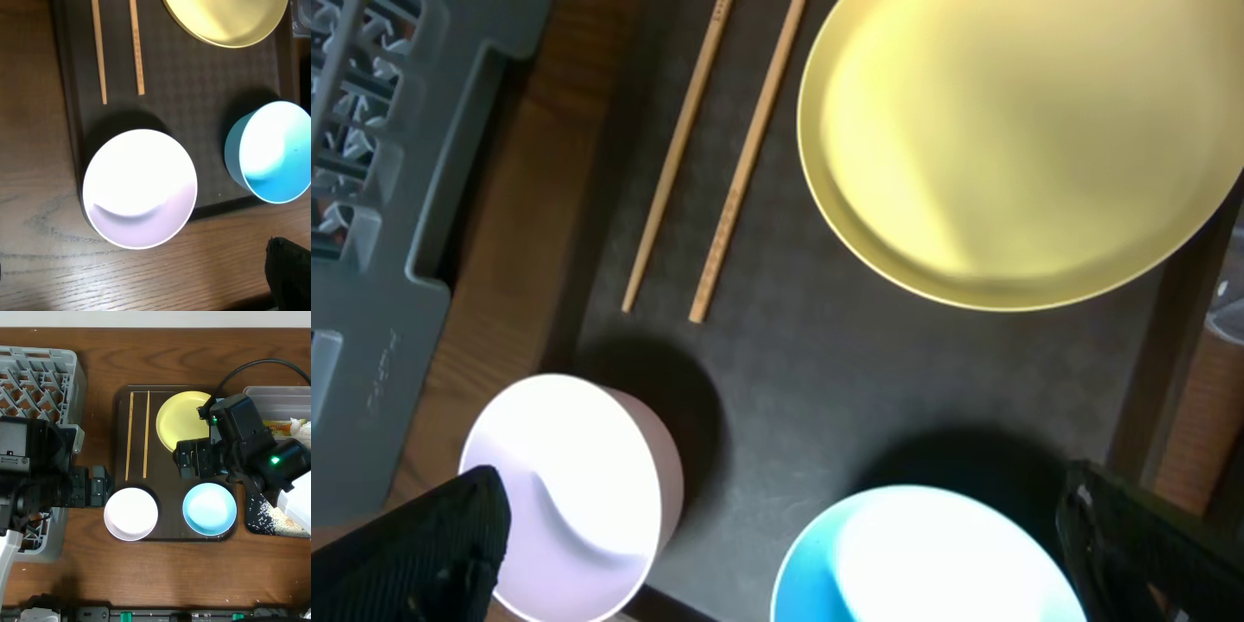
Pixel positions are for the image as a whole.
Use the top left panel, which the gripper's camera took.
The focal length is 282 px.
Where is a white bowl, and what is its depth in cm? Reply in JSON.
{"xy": [139, 187], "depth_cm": 32.4}
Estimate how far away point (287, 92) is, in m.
0.38
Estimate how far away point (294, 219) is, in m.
0.40
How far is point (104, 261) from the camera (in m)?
0.32
